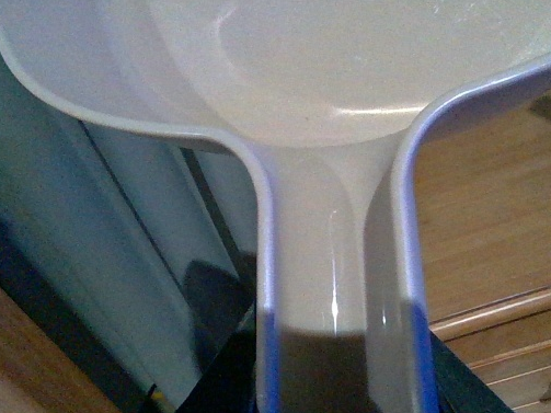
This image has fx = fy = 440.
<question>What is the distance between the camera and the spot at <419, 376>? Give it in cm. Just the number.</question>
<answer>6.7</answer>
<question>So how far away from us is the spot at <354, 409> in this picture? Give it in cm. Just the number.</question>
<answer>7.9</answer>
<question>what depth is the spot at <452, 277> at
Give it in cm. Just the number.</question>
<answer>45.1</answer>
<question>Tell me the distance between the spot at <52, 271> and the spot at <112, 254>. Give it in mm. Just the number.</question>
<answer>108</answer>
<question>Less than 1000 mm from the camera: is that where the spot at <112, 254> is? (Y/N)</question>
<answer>Y</answer>
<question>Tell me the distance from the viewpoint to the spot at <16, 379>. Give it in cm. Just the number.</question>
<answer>34.7</answer>
